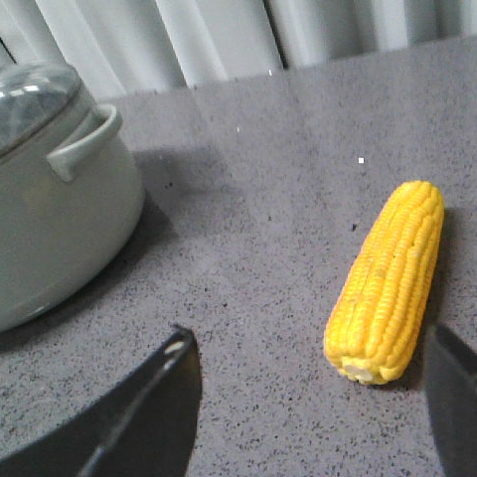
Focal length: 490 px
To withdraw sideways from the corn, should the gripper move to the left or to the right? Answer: left
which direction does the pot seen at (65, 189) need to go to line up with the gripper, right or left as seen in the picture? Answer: right
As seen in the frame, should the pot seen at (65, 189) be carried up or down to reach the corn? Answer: down
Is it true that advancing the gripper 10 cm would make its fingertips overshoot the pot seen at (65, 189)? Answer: nope
